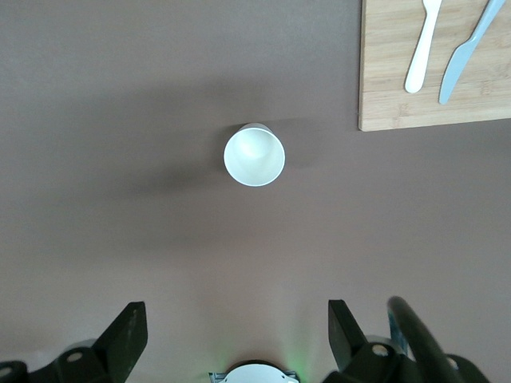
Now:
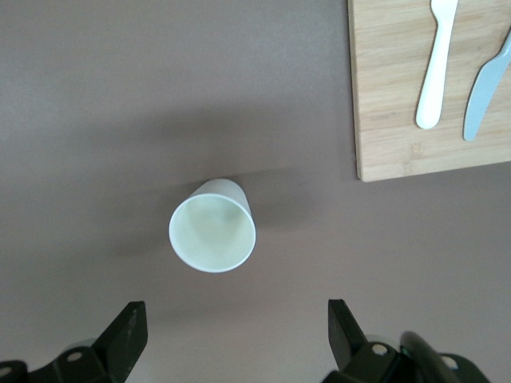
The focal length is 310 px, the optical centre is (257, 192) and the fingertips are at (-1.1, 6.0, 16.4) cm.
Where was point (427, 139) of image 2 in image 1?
[412, 101]
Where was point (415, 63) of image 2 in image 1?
[408, 42]
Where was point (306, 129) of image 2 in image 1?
[323, 88]
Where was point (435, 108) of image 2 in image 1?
[419, 78]
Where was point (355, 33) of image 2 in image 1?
[366, 17]
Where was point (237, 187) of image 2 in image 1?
[269, 129]
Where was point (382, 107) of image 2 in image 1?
[381, 74]
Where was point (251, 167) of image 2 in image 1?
[279, 116]
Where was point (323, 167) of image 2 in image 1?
[333, 118]
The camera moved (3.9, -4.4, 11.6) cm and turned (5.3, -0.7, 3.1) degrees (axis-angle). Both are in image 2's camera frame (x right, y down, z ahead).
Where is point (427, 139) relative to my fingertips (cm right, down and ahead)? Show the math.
Match in image 1: (412, 101)
Lens distortion: small
Corrected for the turn = (412, 101) rotated by (-5.3, 0.7, -3.1) degrees = (409, 123)
Parallax in x = 409 − 427 = -18 px
Pixels from centre = 409 − 257 = 152 px
Depth = (focal length × move right − pixels from centre × move ahead) / parallax = (310 × 3.9 − 152 × 11.6) / (-18) = (1209 − 1763.2) / (-18) = -554.2 / (-18) = 30.8 cm
Right of the camera ≈ 17.1 cm
Down from the camera ≈ -5.3 cm
From the fingertips = (right, down, depth) − fingertips = (17.1, -5.3, 30.8) − (-1.1, 6.0, 16.4) = (18.2, -11.3, 14.4) cm
Between the fingers? no
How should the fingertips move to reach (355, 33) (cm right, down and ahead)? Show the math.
Match in image 1: (366, 17)
Lens distortion: small, but there's too little parallax to triangulate reliably
Depth ≈ 27.9 cm
Right of the camera ≈ 9.0 cm
Down from the camera ≈ -14.5 cm
From the fingertips = (right, down, depth) − fingertips = (9.0, -14.5, 27.9) − (-1.1, 6.0, 16.4) = (10.1, -20.5, 11.5) cm
Between the fingers? no
